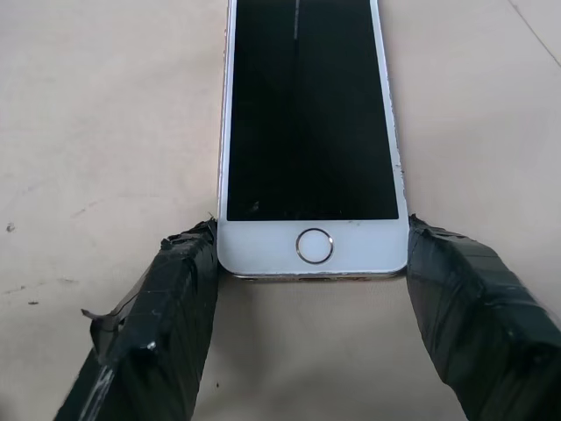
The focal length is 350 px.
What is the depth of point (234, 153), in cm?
10.2
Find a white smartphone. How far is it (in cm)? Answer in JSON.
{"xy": [312, 205], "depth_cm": 9.7}
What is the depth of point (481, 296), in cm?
6.1
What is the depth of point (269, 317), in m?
0.097
